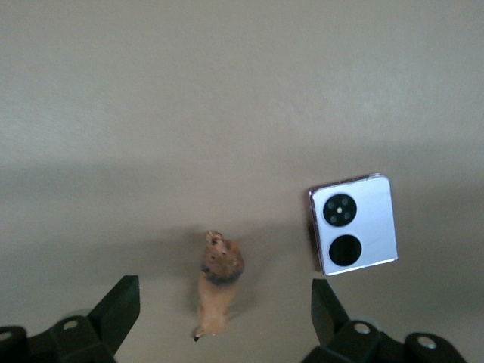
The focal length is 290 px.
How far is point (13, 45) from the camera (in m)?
0.239
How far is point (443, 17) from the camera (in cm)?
26.0
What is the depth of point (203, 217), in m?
0.273
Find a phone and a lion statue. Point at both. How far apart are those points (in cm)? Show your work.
Phone: at (355, 224), depth ≈ 26.6 cm
Lion statue: at (218, 291), depth ≈ 22.4 cm
Gap in the image plane ≈ 12.9 cm
Depth gap = 26.6 - 22.4 = 4.2 cm
Total distance = √(gap in the image plane² + depth gap²) = √(12.9² + 4.2²) = 13.6 cm
